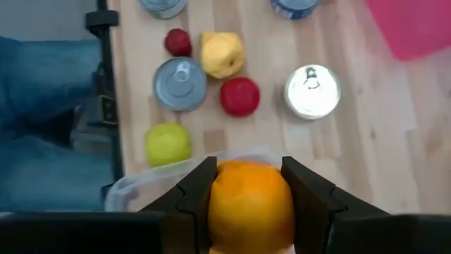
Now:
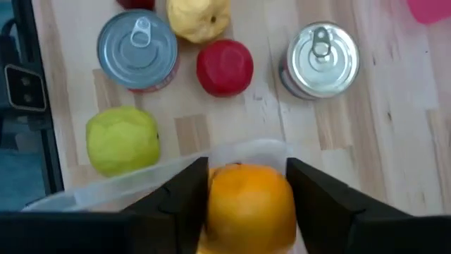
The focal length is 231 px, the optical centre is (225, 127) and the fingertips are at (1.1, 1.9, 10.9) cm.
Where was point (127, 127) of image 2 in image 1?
[171, 137]
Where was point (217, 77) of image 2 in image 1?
[233, 104]
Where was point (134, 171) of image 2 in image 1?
[170, 164]
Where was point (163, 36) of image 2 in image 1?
[197, 74]
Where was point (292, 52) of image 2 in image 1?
[289, 85]
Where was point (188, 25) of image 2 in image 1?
[214, 67]
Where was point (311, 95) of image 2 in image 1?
[305, 117]
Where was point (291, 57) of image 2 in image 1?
[288, 89]
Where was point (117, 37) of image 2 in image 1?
[166, 75]
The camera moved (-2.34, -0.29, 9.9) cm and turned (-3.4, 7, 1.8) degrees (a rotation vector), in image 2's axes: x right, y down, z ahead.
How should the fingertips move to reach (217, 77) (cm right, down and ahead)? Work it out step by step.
In image 1: (233, 104)
Lens distortion: small, but the shift is too small to rely on once the turn is undone
Depth by eye ≈ 23.5 cm
Right of the camera = (x − centre x) × depth ÷ focal length = (217 − 225) × 23.5 ÷ 231 = -0.8 cm
Down from the camera = (y − centre y) × depth ÷ focal length = (77 − 127) × 23.5 ÷ 231 = -5.1 cm
Offset = (right, down, depth) − fingertips = (-0.8, -5.1, 23.5) − (1.1, 1.9, 10.9) = (-1.9, -7.0, 12.6) cm
Between the fingers? no
